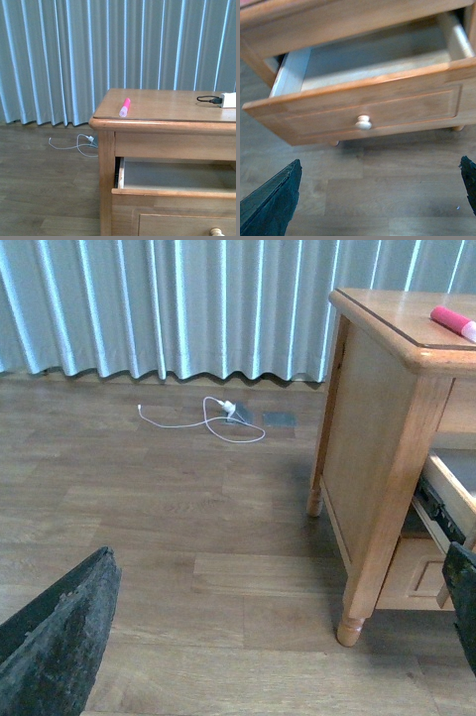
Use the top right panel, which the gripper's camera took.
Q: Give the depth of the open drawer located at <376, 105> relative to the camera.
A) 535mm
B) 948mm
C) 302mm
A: C
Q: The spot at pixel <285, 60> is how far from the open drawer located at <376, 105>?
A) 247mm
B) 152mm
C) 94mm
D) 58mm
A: A
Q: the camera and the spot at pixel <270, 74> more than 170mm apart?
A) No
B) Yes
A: B
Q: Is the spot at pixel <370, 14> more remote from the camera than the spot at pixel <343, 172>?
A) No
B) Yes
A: A
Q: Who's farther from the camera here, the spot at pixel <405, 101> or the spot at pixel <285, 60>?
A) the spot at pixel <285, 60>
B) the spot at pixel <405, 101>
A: A
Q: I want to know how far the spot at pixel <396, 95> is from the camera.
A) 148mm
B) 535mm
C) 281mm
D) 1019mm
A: C
